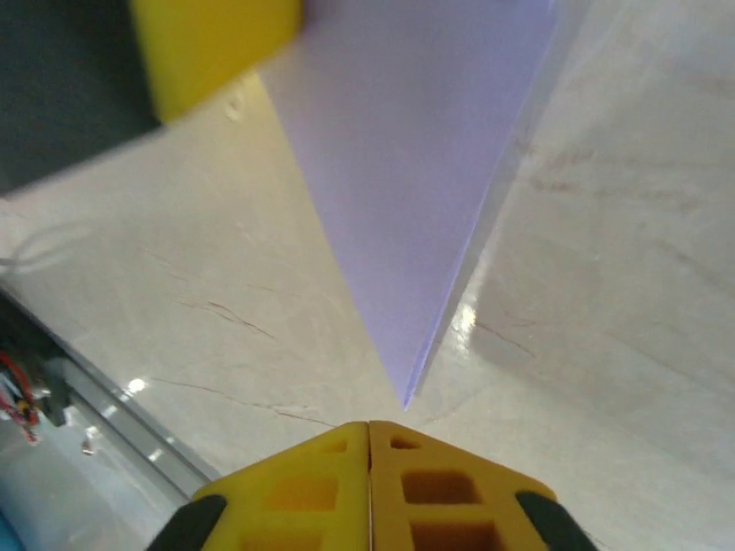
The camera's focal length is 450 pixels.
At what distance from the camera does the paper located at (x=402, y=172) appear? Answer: 4.0 inches
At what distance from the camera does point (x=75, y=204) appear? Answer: 7.9 inches
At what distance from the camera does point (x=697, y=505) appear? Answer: 3.5 inches
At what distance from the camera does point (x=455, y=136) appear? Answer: 3.6 inches
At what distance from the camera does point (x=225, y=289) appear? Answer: 6.1 inches
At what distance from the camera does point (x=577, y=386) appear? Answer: 3.7 inches
